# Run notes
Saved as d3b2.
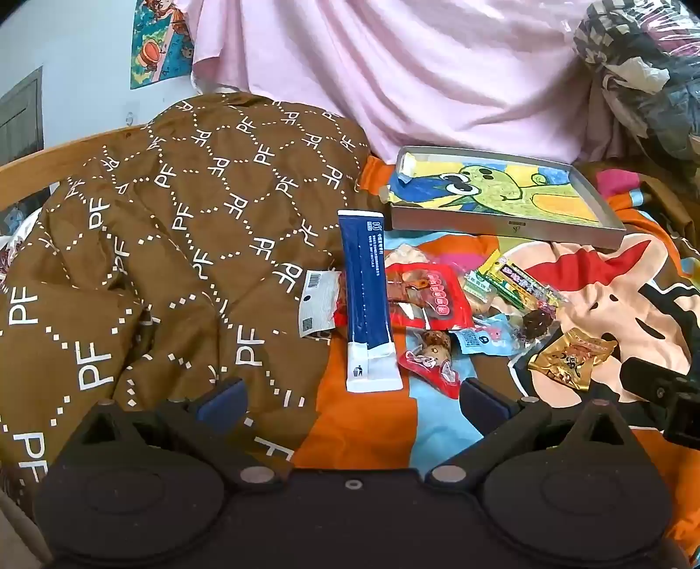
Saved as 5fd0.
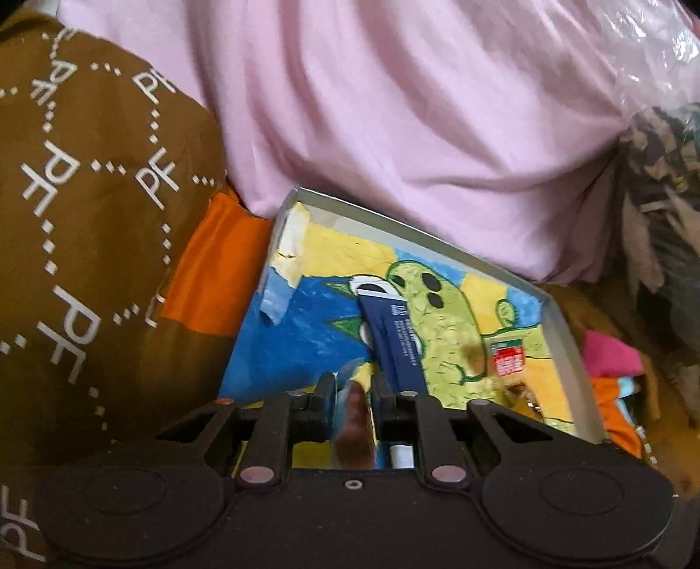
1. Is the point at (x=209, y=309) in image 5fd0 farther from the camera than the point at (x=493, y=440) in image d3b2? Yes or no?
yes
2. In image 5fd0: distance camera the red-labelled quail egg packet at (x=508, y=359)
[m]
about 0.269 metres
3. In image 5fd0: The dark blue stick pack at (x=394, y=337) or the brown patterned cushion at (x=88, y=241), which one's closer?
the brown patterned cushion
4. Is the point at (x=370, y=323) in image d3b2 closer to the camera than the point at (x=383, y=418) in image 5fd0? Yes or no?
no
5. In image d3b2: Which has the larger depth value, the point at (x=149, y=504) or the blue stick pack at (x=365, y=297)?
the blue stick pack at (x=365, y=297)
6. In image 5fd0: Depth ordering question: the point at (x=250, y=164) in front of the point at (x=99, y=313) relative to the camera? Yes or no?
no
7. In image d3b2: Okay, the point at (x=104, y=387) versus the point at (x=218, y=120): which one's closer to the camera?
the point at (x=104, y=387)
